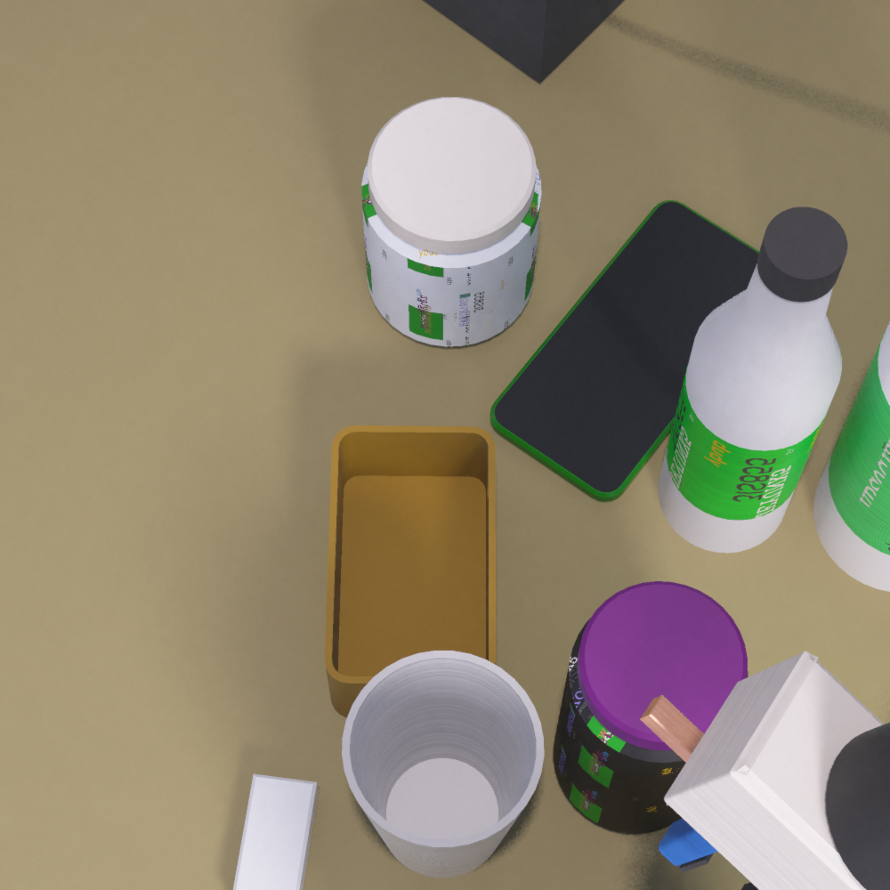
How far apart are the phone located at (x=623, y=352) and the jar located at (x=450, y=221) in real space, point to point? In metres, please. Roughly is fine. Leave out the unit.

0.13

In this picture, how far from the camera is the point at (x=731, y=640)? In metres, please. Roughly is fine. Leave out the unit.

0.76

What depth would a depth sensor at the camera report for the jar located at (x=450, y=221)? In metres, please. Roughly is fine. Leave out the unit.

0.88

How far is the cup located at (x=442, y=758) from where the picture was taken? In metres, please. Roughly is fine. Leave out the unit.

0.88

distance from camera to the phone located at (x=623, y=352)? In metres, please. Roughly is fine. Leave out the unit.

0.96

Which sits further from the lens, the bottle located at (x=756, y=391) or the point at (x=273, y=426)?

point at (x=273, y=426)

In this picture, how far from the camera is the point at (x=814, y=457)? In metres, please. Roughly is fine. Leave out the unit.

0.94

